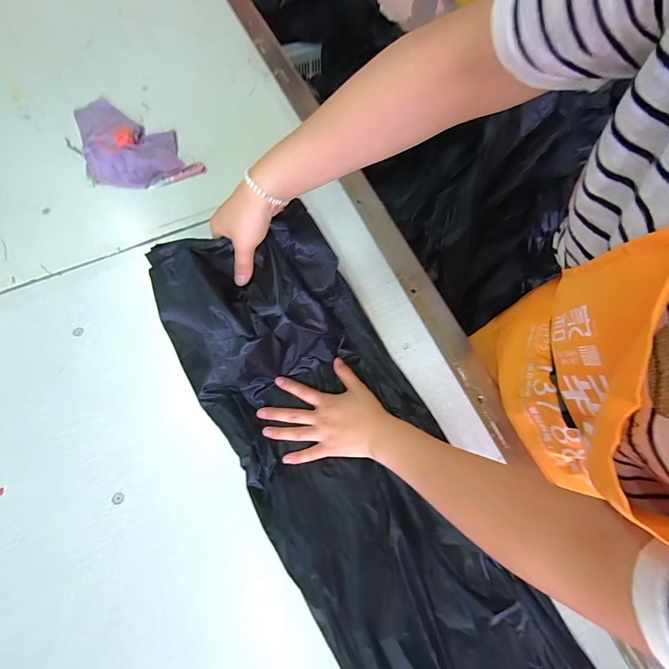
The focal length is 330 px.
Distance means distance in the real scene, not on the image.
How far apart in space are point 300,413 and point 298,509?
11.0 cm

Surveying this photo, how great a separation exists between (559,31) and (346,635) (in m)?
0.498

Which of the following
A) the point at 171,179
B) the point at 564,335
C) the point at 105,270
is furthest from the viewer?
the point at 171,179

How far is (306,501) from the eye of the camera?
39.2 cm

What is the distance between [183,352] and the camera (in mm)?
413

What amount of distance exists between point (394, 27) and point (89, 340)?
1.777 meters

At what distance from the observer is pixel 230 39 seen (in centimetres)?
68.2

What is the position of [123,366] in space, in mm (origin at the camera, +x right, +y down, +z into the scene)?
(-291, 45, 456)

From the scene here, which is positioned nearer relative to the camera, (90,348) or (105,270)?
(90,348)

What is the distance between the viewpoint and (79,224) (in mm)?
533

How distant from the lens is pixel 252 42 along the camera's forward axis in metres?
0.693

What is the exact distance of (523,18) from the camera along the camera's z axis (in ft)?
0.690

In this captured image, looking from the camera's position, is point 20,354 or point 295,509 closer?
point 295,509

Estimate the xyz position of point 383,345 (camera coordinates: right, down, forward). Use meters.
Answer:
(0.071, 0.016, 0.479)

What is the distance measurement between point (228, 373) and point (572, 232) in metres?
0.353

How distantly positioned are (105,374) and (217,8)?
78.9 centimetres

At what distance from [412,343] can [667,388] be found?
30.3cm

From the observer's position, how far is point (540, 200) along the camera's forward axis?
0.721m

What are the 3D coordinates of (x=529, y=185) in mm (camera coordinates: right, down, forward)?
(428, -328, 728)

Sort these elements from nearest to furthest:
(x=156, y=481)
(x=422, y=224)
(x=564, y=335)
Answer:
(x=564, y=335) < (x=156, y=481) < (x=422, y=224)

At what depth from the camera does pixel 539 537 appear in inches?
9.57

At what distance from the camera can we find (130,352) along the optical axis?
1.531ft

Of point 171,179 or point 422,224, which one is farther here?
point 422,224
